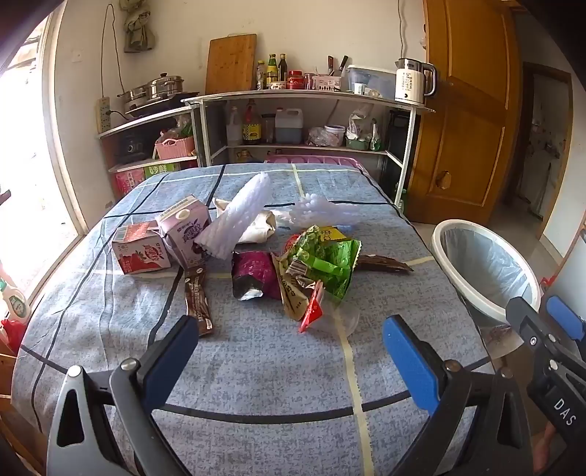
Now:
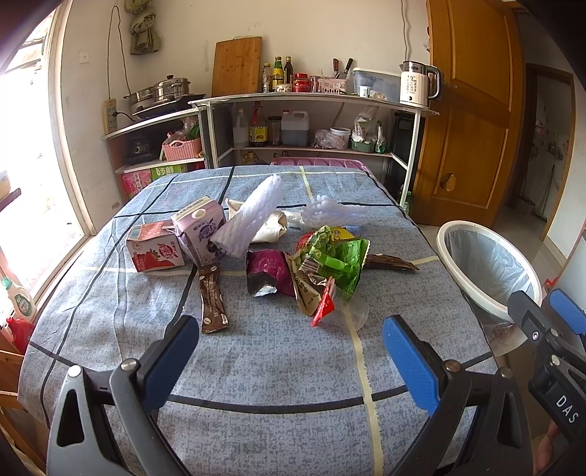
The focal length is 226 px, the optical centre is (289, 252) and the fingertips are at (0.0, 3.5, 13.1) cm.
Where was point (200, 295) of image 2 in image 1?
[185, 299]
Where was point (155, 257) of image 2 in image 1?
[140, 259]
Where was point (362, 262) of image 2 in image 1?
[352, 264]
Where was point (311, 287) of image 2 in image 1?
[299, 290]
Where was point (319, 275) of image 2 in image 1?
[307, 278]
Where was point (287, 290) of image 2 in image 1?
[274, 294]
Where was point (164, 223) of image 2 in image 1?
[150, 224]
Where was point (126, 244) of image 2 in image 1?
[112, 246]
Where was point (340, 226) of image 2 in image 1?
[330, 225]
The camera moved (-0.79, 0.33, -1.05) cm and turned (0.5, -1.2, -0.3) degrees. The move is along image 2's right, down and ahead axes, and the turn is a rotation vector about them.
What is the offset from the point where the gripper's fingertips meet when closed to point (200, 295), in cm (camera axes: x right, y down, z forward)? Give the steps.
In image 1: (185, 299)
Lens distortion: too large to triangulate
Depth ≈ 22.6 cm
Right of the camera ≈ -9.5 cm
Down from the camera ≈ 4.7 cm
From the fingertips = (right, down, depth) − fingertips = (-9.5, 4.7, 22.6) − (0.0, 3.5, 13.1) = (-9.5, 1.2, 9.5) cm
Would the fingertips close on that exact spot? no
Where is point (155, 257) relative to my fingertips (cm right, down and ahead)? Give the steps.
In image 1: (140, 259)
Lens distortion: too large to triangulate
Depth ≈ 24.3 cm
Right of the camera ≈ -16.6 cm
Down from the camera ≈ 0.6 cm
From the fingertips = (right, down, depth) − fingertips = (-16.6, 0.6, 24.3) − (0.0, 3.5, 13.1) = (-16.6, -2.9, 11.2) cm
Would the fingertips close on that exact spot? no
